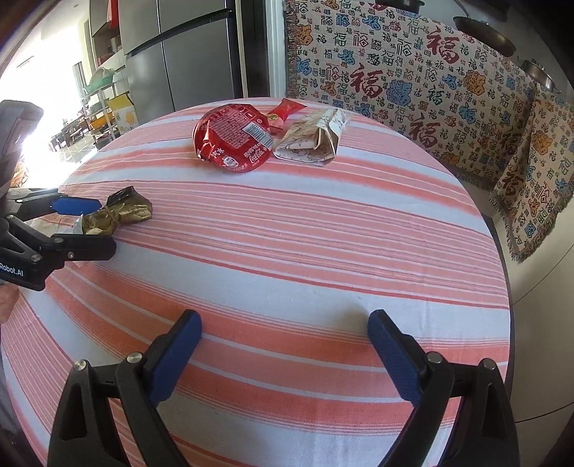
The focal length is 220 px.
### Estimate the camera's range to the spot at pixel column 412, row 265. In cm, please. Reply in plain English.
Measured from the camera, the spot at pixel column 412, row 265 is 13.6 centimeters away.

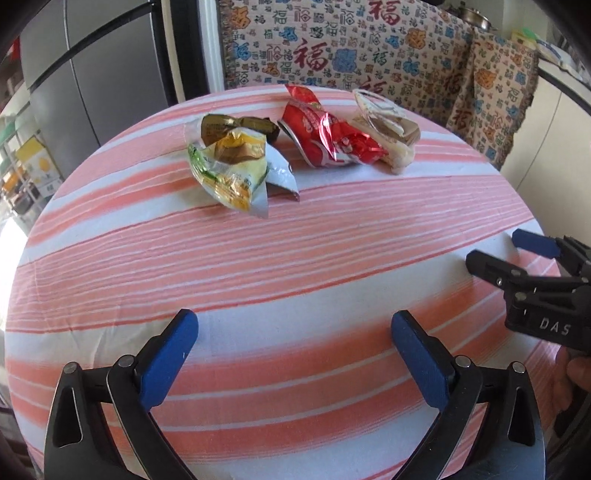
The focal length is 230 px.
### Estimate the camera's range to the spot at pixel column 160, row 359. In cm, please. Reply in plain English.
Measured from the camera, the spot at pixel column 160, row 359 is 6.9 centimeters away.

